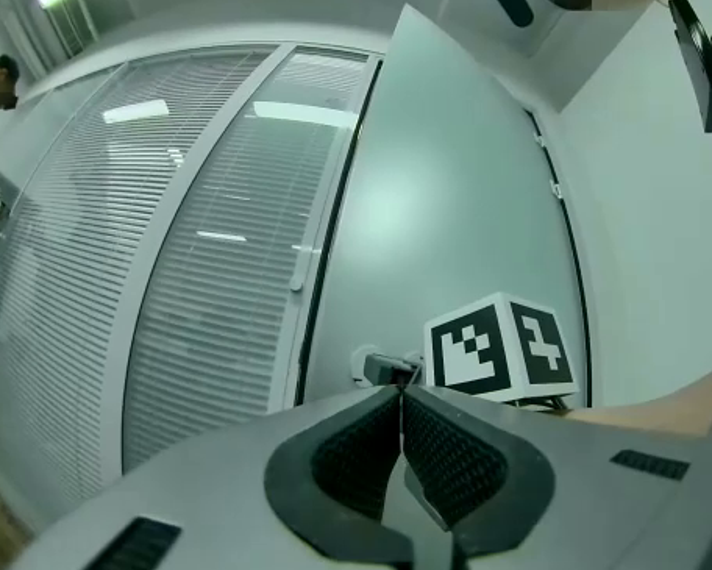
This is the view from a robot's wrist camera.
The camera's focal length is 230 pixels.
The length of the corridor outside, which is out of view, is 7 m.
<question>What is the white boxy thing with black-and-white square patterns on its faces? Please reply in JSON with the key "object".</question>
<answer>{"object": "a cube with fiducial markers on its faces"}</answer>
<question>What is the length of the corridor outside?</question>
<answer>The corridor outside is 7 m long.</answer>
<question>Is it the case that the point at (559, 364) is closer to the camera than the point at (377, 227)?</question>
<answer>yep</answer>
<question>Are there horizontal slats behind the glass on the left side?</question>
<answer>Yes, there are.</answer>
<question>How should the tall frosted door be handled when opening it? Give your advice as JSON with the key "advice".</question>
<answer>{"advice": "Hold it by its handle and swing it slowly, without knocking the panel against anything."}</answer>
